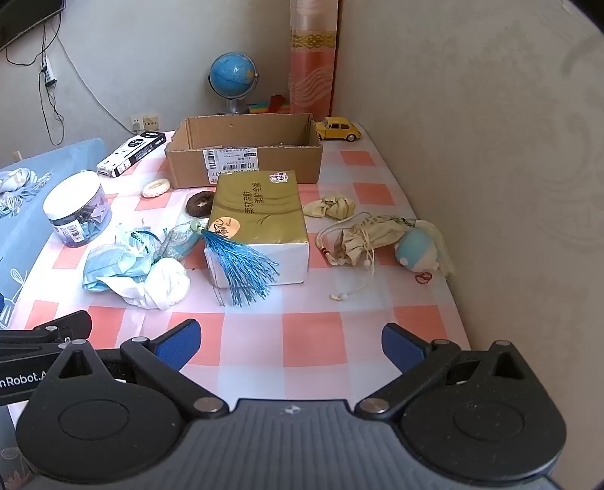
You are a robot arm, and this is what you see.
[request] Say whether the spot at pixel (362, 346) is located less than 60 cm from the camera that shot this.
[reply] Yes
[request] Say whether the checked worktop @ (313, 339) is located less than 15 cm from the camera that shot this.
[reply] No
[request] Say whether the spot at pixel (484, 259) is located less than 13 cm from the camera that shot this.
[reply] No
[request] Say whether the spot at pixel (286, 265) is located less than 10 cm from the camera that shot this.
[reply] No
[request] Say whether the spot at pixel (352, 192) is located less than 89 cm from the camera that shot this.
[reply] Yes
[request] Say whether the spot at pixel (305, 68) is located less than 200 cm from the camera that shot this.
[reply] Yes
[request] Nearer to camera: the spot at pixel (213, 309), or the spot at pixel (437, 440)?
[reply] The spot at pixel (437, 440)
